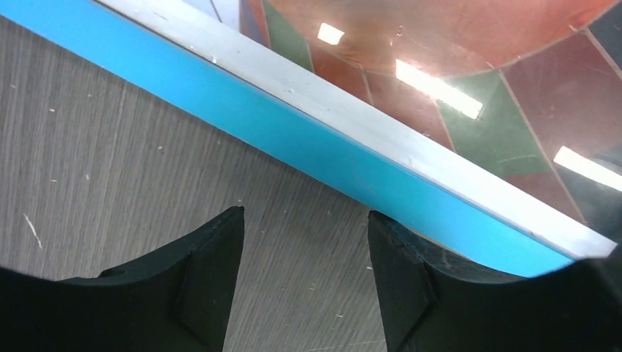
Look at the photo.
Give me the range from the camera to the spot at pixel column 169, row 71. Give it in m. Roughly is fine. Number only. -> 0.12
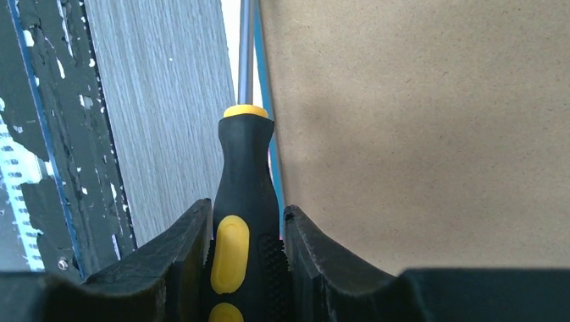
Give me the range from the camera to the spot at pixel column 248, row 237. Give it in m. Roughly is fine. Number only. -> 0.11
